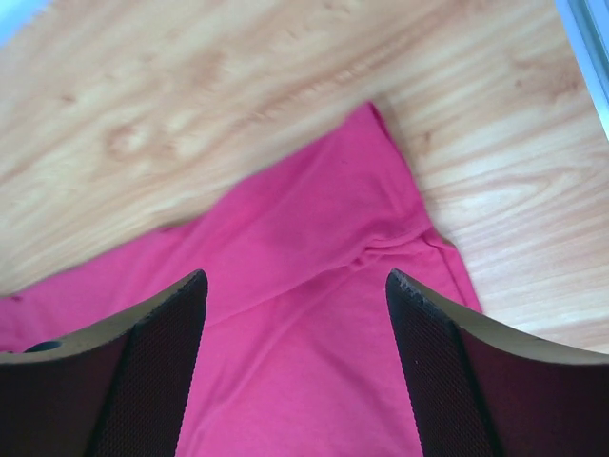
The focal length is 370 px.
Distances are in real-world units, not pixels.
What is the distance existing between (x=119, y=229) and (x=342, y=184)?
238 mm

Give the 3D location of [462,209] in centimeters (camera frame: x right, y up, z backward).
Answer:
(12.1, 1.3, -27.4)

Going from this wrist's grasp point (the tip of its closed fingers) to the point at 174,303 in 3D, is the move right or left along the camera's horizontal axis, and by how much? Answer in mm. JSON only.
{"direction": "left", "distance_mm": 36}

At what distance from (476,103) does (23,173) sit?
1.500ft

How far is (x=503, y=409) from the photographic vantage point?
0.065 m

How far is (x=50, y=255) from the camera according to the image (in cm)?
41.4

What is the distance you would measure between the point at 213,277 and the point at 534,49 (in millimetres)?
309

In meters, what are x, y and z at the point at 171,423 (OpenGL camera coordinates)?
(-0.037, -0.057, -0.106)

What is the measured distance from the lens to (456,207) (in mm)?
275

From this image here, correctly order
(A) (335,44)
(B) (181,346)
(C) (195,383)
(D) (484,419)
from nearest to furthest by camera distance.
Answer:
(D) (484,419) → (B) (181,346) → (A) (335,44) → (C) (195,383)

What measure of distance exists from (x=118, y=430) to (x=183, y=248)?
273mm

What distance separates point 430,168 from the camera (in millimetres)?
276

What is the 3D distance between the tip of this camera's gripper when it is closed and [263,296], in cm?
19.6

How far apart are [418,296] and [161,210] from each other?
0.301m

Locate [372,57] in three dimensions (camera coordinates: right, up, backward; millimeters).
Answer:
(54, 126, -274)

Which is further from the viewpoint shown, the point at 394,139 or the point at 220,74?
the point at 220,74

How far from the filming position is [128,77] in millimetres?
341

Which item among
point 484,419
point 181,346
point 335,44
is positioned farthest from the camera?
point 335,44

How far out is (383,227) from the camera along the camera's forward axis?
0.937ft

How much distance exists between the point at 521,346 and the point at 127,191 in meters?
0.369

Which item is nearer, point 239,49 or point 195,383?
point 239,49

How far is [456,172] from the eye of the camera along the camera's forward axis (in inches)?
10.66

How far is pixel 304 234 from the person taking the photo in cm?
31.3

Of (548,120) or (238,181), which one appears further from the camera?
(238,181)

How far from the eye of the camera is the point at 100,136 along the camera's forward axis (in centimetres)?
36.3

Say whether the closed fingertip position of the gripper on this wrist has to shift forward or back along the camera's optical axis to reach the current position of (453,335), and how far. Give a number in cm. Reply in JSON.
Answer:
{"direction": "back", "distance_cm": 6.3}

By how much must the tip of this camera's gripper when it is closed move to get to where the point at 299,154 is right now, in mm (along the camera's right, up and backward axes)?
(0, 78, -149)
